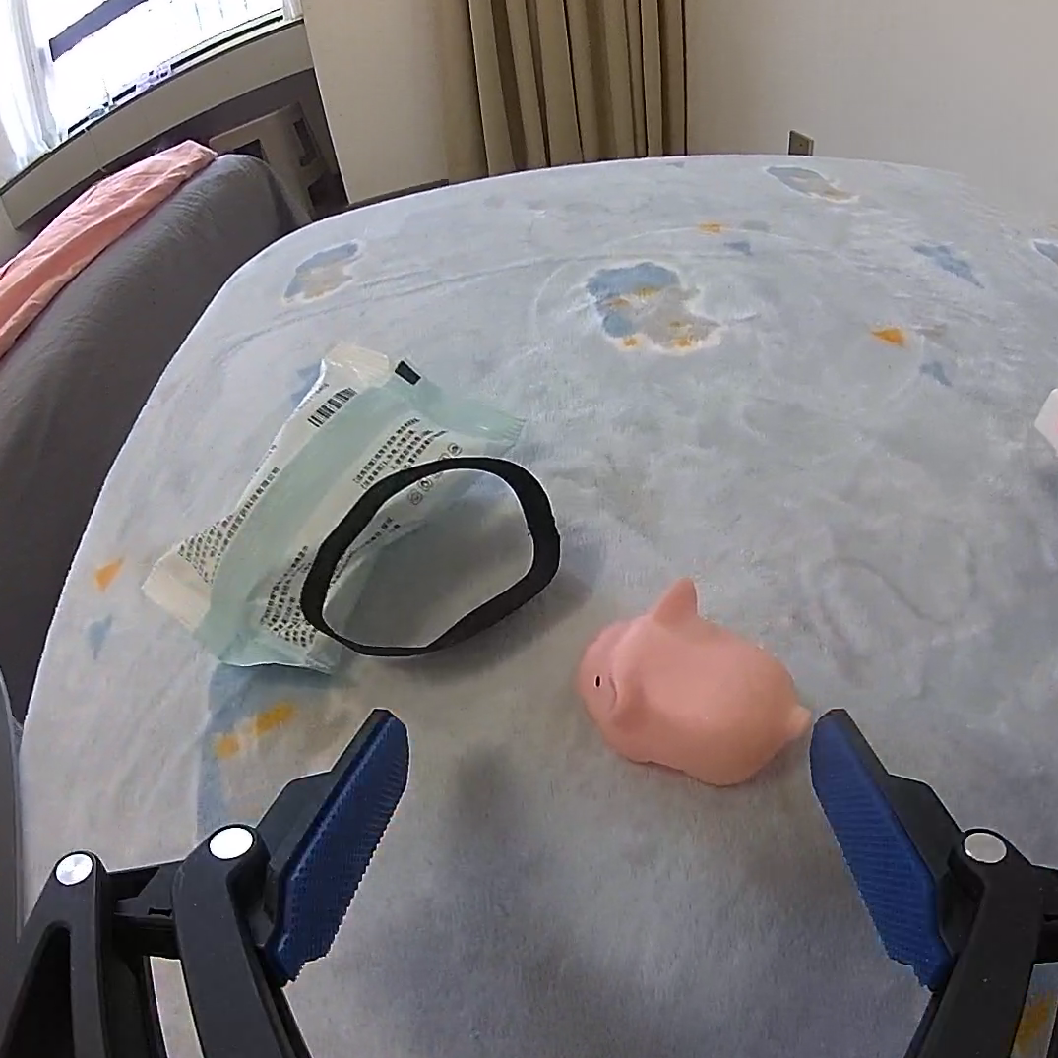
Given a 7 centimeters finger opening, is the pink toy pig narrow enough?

Yes

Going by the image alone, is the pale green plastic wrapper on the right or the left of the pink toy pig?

Left

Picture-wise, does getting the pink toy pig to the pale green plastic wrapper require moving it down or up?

Up

